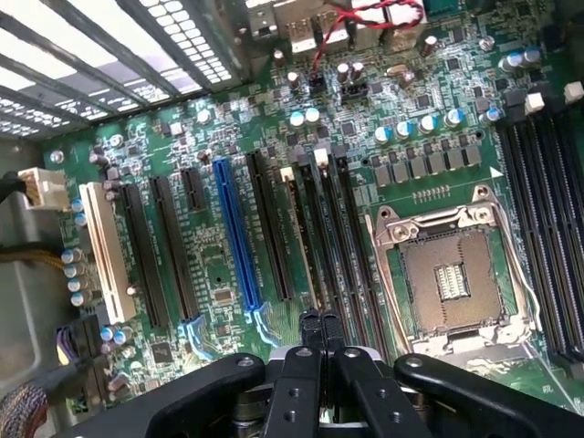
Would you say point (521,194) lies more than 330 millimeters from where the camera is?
No

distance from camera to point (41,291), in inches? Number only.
8.3

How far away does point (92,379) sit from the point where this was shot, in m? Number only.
0.211

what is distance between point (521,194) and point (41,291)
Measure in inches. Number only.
11.2

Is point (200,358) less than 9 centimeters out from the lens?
No

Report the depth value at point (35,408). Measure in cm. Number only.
15.4

